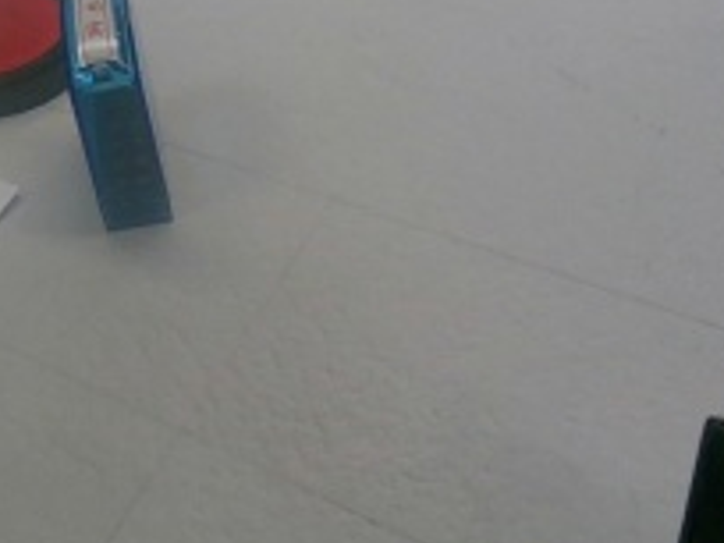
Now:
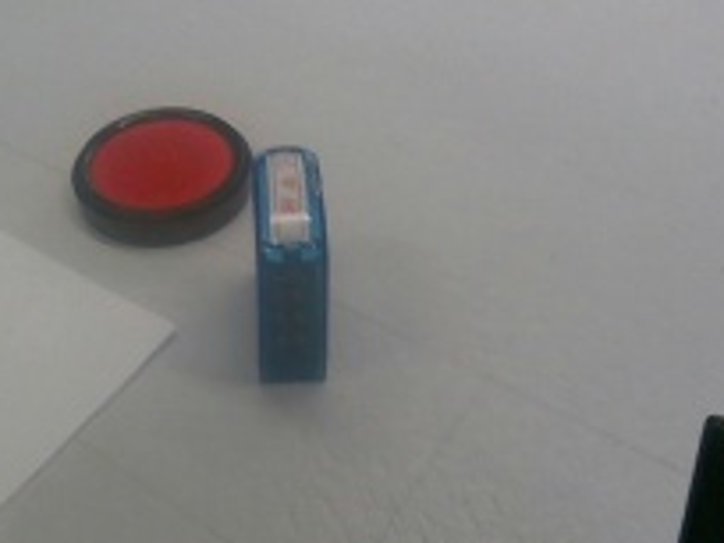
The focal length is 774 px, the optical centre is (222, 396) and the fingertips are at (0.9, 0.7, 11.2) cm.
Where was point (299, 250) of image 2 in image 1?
[110, 73]
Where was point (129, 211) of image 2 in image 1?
out of view
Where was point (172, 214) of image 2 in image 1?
[7, 79]
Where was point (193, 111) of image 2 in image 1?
out of view
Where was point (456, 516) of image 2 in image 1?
[304, 329]
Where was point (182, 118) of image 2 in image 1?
out of view
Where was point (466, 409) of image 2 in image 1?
[312, 231]
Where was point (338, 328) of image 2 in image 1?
[182, 169]
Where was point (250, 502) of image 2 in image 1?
[102, 342]
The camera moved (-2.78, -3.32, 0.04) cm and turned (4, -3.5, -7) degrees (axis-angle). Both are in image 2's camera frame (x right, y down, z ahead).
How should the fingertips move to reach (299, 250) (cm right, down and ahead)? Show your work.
Same point in image 1: (110, 73)
Lens distortion: small
Corrected for the turn = (110, 73) rotated by (-4, 3.5, 7) degrees = (196, 128)
Parallax in y = 128 - 250 = -122 px
Pixels from centre = 128 - 396 = -268 px
Depth = (focal length * move down - pixels from centre * move ahead) / parallax = (774 * (-3.32) - (-268) * 0.04) / (-122) = (-2569.68 - (-10.72)) / (-122) = -2558.96 / (-122) = 21.0 cm
Right of the camera = (x - centre x) * depth / focal length = (299 - 222) * 21.0 / 774 = 2.1 cm
Down from the camera = (y - centre y) * depth / focal length = (250 - 396) * 21.0 / 774 = -4.0 cm
From the fingertips = (right, down, depth) - fingertips = (2.1, -4.0, 21.0) - (0.9, 0.7, 11.2) = (1.2, -4.7, 9.8) cm
Between the fingers? no
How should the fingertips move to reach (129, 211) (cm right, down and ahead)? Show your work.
Same point in image 1: out of view, so can't triangulate
Depth by eye ≈ 28.1 cm
Right of the camera = (x - centre x) * depth / focal length = (129 - 222) * 28.1 / 774 = -3.4 cm
Down from the camera = (y - centre y) * depth / focal length = (211 - 396) * 28.1 / 774 = -6.7 cm
From the fingertips = (right, down, depth) - fingertips = (-3.4, -6.7, 28.1) - (0.9, 0.7, 11.2) = (-4.3, -7.4, 16.9) cm
Between the fingers? no
